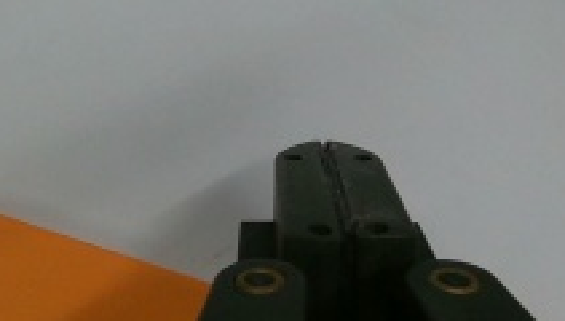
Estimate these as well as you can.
**Is the spot at (440,25) nearer than 11 cm to the camera or not?**
nope

**The spot at (386,153) — depth, in cm? Answer in a sentence.**
Seen from the camera, the spot at (386,153) lies at a depth of 13.0 cm.

**How far back from the lens is the spot at (285,260), in cm? Answer in a sentence.**
The camera is separated from the spot at (285,260) by 7.5 cm.

**Please tell me the depth of the spot at (180,38) as seen from the camera. I need it in cm. Answer in a sentence.**
The estimated depth of the spot at (180,38) from the camera is 13.2 cm.

**how far away is the spot at (6,6) from the camera in this shot
I need it in cm. Answer in a sentence.**
The estimated depth of the spot at (6,6) from the camera is 12.6 cm.

**What's the z-distance of the spot at (199,145) from the camera, in cm? Answer in a sentence.**
Looking through the camera, the spot at (199,145) is about 12.1 cm away.

**Measure how far the spot at (180,38) and the spot at (386,153) are from each other. I need it in cm. Answer in a sentence.**
Between the spot at (180,38) and the spot at (386,153), the distance is 5.3 cm.

